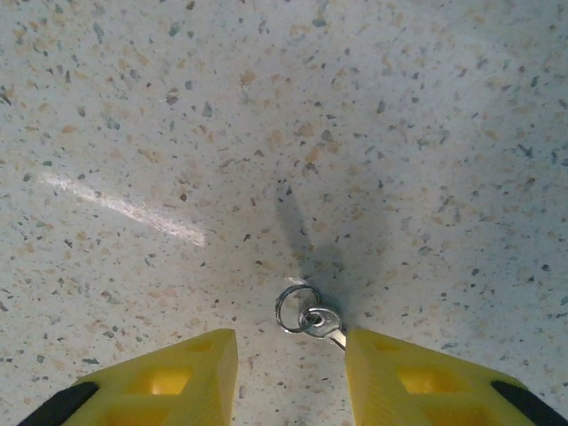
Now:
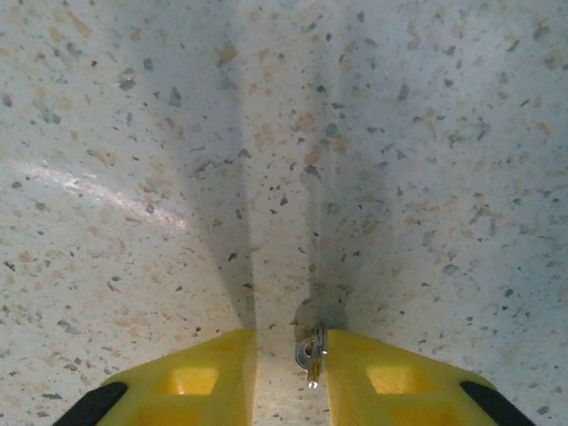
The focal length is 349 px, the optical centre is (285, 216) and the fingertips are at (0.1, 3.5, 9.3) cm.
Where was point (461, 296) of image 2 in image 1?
[435, 274]
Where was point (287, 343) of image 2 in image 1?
[292, 314]
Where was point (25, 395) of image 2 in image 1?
[68, 359]
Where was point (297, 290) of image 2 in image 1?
[299, 267]
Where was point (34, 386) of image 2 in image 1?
[76, 351]
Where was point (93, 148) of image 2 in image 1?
[143, 148]
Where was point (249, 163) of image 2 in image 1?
[262, 161]
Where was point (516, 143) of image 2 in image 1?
[471, 146]
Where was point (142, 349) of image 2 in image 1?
[169, 318]
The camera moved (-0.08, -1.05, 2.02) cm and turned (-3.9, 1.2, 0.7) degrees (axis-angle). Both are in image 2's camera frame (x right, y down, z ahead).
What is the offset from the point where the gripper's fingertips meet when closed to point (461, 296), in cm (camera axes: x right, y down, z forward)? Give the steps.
Same point in image 1: (435, 274)
Lens distortion: small
Without the rotation = (435, 274) rotated by (3.9, -1.2, -0.7) degrees = (426, 248)
Shift in y = 248 - 296 = -48 px
Pixels from centre = 248 - 216 = 32 px
Depth = (focal length × move down - pixels from centre × move ahead) / shift = (349 × (-1.05) - 32 × 2.02) / (-48) = (-366.45 - 64.64) / (-48) = -431.09 / (-48) = 9.0 cm
Right of the camera = (x - centre x) × depth / focal length = (461 - 285) × 9.0 / 349 = 4.5 cm
Down from the camera = (y - centre y) × depth / focal length = (296 - 216) × 9.0 / 349 = 2.1 cm
Offset = (right, down, depth) - fingertips = (4.5, 2.1, 9.0) - (0.1, 3.5, 9.3) = (4.4, -1.4, -0.3) cm
Between the fingers? maybe
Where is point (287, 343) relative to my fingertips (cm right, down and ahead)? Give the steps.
Same point in image 1: (292, 314)
Lens distortion: small
Without the rotation = (292, 314) rotated by (3.9, -1.2, -0.7) degrees = (286, 289)
Shift in y = 289 - 343 = -54 px
Pixels from centre = 289 - 216 = 73 px
Depth = (focal length × move down - pixels from centre × move ahead) / shift = (349 × (-1.05) - 73 × 2.02) / (-54) = (-366.45 - 147.46) / (-54) = -513.91 / (-54) = 9.5 cm
Right of the camera = (x - centre x) × depth / focal length = (287 - 285) × 9.5 / 349 = 0.1 cm
Down from the camera = (y - centre y) × depth / focal length = (343 - 216) × 9.5 / 349 = 3.5 cm
Offset = (right, down, depth) - fingertips = (0.1, 3.5, 9.5) - (0.1, 3.5, 9.3) = (0.0, 0.0, 0.2) cm
Between the fingers? yes
